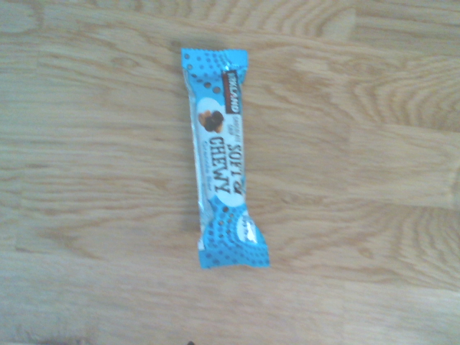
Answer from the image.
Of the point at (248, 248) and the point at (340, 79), the point at (340, 79) is lower.
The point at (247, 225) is 0.021 meters above the floor.
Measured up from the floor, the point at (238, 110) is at 0.017 meters.
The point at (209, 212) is 0.018 meters above the floor.
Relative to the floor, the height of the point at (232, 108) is 0.018 meters.
